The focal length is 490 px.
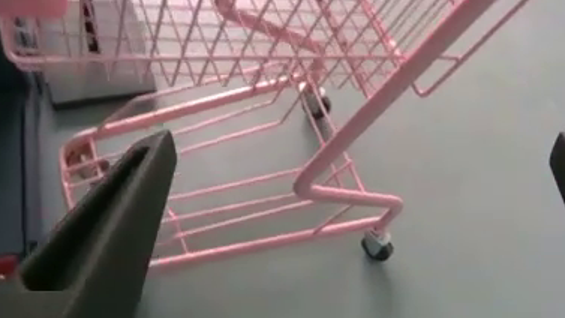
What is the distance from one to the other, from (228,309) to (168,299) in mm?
114

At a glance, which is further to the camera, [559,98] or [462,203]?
[559,98]

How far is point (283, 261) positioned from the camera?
3.379ft

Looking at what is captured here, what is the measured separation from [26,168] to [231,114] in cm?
42.4

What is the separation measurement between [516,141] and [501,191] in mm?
188

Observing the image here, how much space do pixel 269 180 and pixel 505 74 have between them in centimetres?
86.7

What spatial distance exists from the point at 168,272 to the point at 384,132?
0.628m

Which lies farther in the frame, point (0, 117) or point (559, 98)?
point (559, 98)

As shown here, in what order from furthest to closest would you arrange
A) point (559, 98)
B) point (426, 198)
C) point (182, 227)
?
point (559, 98) → point (426, 198) → point (182, 227)

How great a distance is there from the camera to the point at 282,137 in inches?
45.39

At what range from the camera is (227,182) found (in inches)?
42.18

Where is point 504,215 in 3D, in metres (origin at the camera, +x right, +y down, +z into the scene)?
(0.565, 0.144, 1.210)

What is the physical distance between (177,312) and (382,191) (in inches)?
21.08

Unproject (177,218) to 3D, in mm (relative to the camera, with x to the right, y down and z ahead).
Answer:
(-208, 120, 1011)

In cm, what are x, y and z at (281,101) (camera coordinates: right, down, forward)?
(-0.1, -13.9, 120.7)

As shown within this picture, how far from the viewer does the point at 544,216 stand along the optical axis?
1.236 metres

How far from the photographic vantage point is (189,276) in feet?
3.201

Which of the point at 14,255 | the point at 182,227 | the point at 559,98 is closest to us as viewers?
the point at 14,255

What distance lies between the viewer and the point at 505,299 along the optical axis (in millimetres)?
1092

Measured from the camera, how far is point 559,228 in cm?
122.7

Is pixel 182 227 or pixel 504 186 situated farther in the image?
pixel 504 186

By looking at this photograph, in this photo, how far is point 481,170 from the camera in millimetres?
1261

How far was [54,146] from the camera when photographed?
3.493ft
